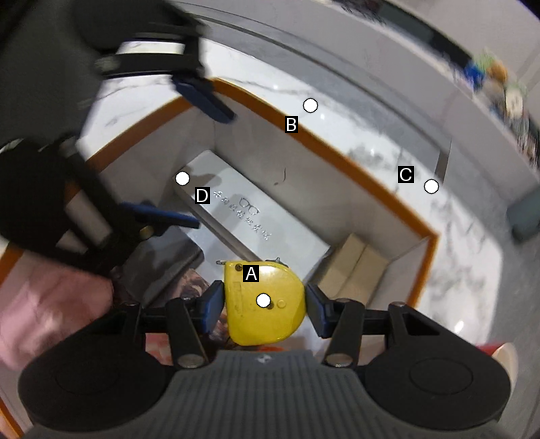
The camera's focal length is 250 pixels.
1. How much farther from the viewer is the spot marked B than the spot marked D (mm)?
156
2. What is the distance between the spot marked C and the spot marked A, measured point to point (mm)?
388
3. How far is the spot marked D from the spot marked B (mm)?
280
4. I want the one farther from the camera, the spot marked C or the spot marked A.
spot marked C
